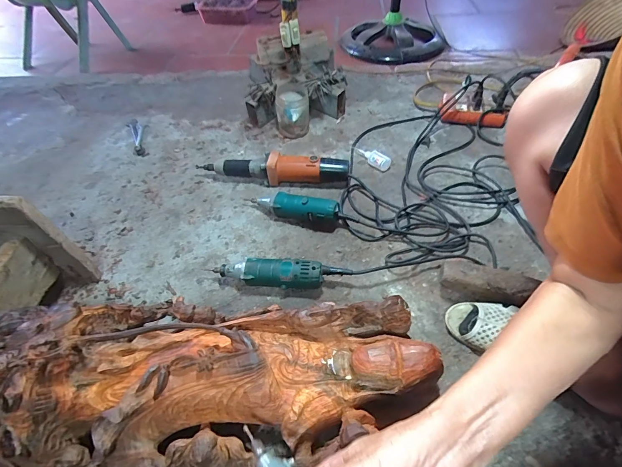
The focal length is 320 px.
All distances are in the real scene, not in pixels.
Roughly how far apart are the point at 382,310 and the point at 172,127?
0.92 m

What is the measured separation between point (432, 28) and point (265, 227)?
4.338 feet

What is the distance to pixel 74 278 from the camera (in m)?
0.64

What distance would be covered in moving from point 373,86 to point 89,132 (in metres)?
0.97

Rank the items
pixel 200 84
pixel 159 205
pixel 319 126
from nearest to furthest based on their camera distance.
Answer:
pixel 159 205
pixel 319 126
pixel 200 84

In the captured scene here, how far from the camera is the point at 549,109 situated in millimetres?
319

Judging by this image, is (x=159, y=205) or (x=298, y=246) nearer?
(x=298, y=246)

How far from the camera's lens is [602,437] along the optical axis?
439 mm

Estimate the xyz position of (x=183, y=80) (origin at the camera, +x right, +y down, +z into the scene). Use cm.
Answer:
(-46.6, -55.8, 118.0)

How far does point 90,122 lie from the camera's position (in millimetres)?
1111

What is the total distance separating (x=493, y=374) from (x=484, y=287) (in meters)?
0.31

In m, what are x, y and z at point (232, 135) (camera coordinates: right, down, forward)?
(-0.239, -0.300, 0.987)

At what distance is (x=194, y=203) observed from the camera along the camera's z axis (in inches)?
31.43

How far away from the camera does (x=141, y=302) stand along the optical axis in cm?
62.5

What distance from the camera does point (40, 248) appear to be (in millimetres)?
564

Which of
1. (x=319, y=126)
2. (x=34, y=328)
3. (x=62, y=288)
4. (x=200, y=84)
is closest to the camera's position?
(x=34, y=328)

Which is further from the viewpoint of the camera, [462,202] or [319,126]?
[319,126]

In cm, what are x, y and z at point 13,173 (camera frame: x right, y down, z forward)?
(-88.7, -18.0, 96.4)

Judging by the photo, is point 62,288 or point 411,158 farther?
point 411,158

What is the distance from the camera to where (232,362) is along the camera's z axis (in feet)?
1.18

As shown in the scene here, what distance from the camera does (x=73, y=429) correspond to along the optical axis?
15.25 inches

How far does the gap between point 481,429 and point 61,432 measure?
44.9cm

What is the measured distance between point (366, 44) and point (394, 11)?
0.18 m
